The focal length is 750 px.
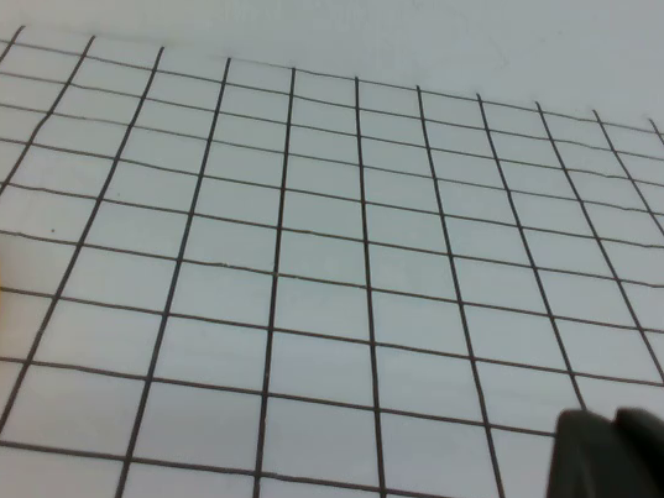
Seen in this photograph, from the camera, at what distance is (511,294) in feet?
1.368

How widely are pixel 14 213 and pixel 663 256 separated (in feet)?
1.261

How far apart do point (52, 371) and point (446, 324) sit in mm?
192

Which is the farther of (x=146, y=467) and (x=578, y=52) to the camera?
(x=578, y=52)

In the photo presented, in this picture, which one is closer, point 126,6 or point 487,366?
point 487,366

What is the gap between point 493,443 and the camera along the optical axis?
12.75 inches

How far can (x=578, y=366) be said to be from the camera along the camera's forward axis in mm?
376

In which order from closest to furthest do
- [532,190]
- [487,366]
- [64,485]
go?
[64,485] → [487,366] → [532,190]

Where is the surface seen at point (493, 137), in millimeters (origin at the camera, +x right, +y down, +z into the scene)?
(120, -83, 564)

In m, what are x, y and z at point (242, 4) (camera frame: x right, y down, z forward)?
(-0.065, -0.178, 0.551)

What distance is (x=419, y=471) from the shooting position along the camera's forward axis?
0.305 m

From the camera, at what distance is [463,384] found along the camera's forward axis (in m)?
0.353

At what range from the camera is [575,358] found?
38.1cm

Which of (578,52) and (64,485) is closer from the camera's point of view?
(64,485)

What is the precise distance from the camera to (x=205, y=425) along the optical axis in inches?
11.72

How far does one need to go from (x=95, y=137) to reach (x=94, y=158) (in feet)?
0.078

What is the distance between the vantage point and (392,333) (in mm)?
371

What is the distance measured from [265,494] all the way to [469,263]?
0.663 feet

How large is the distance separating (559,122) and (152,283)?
1.253ft

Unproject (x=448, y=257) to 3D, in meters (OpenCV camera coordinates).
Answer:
(0.066, 0.005, 0.431)

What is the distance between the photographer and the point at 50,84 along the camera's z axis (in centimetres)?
48.8

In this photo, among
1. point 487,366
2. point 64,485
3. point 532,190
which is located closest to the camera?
point 64,485

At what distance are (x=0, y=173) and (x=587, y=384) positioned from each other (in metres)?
0.321
